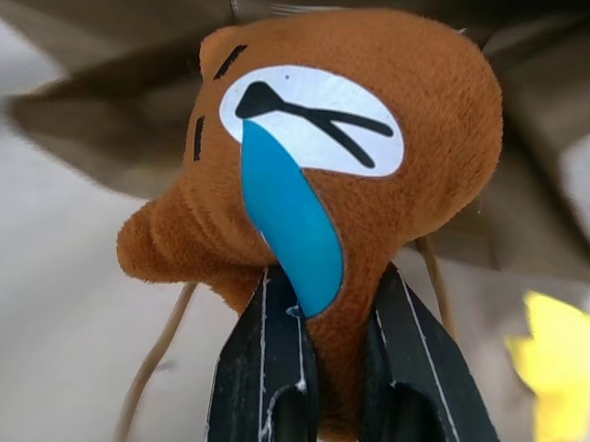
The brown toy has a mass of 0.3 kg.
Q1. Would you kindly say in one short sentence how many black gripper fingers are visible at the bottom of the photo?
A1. There are two black gripper fingers.

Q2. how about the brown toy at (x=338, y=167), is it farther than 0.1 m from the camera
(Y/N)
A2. N.

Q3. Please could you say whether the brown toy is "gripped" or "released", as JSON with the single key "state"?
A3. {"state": "gripped"}

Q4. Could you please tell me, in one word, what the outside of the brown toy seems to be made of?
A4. Fabric

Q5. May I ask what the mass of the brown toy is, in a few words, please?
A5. It is 0.3 kg.

